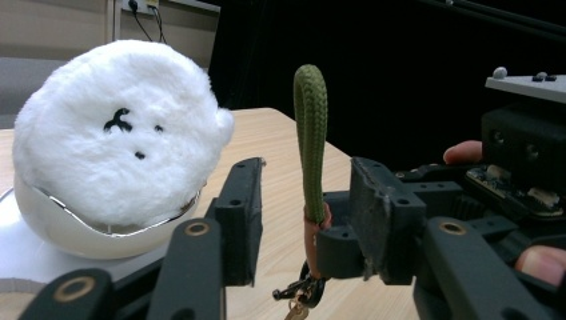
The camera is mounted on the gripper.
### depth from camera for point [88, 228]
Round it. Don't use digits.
Nineteen centimetres

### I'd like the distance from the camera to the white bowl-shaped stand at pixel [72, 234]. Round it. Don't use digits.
Nineteen centimetres

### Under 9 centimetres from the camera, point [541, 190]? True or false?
False

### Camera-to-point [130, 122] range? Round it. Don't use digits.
Twenty-two centimetres

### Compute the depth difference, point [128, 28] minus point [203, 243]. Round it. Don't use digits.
One hundred thirty-five centimetres

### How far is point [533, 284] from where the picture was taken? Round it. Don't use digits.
Six centimetres

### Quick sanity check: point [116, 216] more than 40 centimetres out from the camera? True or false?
False

